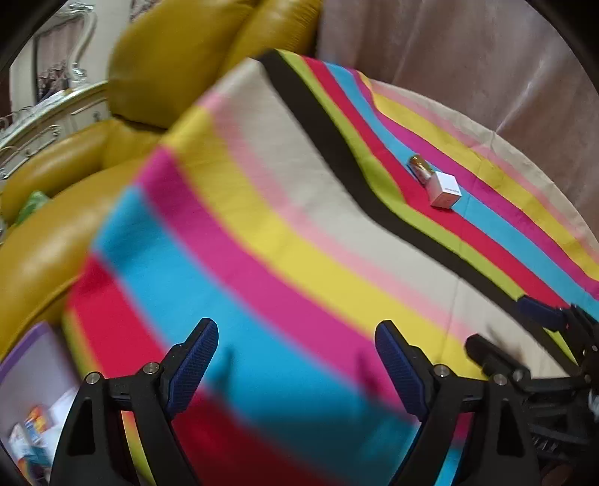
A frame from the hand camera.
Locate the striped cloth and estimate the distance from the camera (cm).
(x=262, y=224), 21.4 cm

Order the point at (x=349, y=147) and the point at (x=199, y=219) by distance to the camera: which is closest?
The point at (x=199, y=219)

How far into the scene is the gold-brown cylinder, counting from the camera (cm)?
About 31.1 cm

